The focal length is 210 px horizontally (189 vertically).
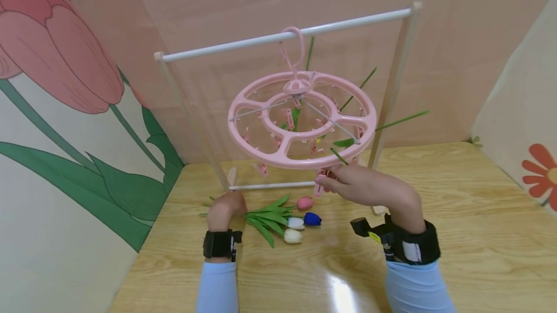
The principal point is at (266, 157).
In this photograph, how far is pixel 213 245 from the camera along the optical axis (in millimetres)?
401

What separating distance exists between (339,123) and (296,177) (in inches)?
12.49

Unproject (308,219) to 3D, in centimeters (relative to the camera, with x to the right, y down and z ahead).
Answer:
(10.9, 17.7, 53.0)

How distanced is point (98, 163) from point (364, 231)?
22.97 inches

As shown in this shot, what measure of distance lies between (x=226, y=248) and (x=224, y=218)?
0.209 ft

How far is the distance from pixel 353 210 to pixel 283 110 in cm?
35.8

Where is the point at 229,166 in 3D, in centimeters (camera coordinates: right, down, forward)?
(-13.8, 3.8, 78.0)

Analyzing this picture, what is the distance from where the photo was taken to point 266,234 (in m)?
0.535

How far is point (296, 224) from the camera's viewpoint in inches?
20.49

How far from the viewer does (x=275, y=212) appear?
55.2 centimetres

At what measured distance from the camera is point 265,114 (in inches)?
16.78

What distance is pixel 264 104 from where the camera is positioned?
44.6 cm

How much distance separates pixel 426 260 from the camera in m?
0.269

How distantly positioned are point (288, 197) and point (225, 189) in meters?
0.203

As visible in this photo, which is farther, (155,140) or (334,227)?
(155,140)

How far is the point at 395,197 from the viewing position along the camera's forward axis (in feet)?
0.889

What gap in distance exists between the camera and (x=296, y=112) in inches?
22.33

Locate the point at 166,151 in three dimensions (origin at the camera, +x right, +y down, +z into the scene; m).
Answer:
(-0.354, -0.022, 0.742)

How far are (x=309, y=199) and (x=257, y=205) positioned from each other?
15.6 cm
